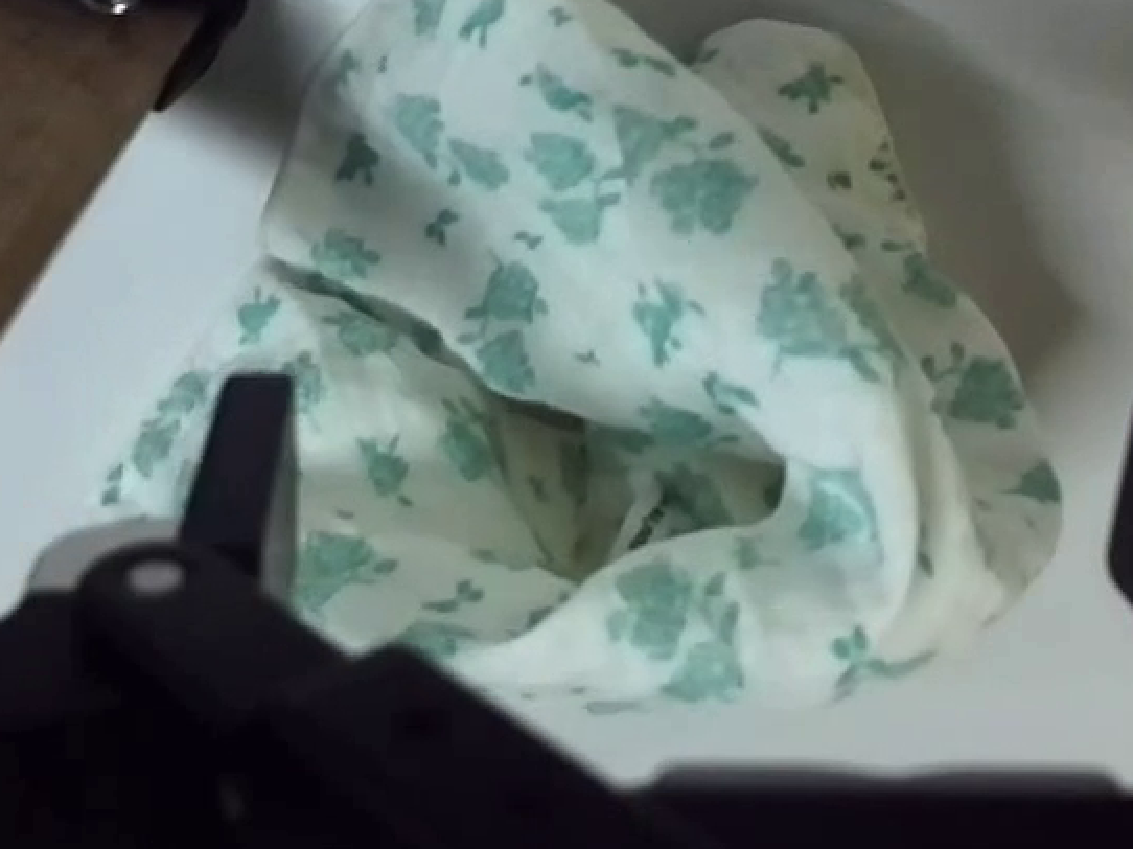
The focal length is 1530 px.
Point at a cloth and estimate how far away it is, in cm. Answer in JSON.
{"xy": [676, 473], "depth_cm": 31.2}
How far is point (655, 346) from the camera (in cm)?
28.4
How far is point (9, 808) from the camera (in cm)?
11.3
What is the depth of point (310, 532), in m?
0.28
